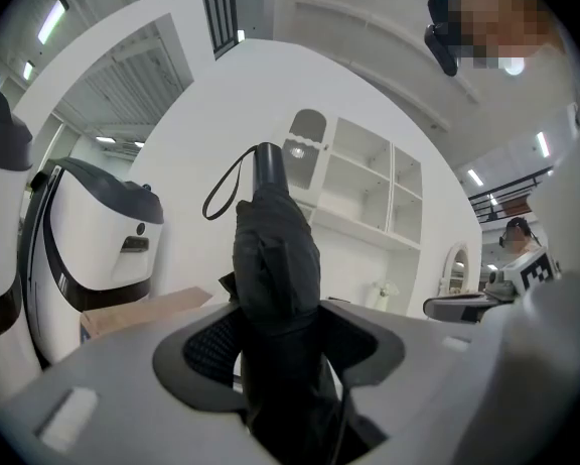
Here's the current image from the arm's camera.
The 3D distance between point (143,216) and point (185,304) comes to 0.40 m.
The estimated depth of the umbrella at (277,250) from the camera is 0.09 m.
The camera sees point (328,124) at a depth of 0.75 m.
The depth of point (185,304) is 0.52 m.
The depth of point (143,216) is 0.46 m.
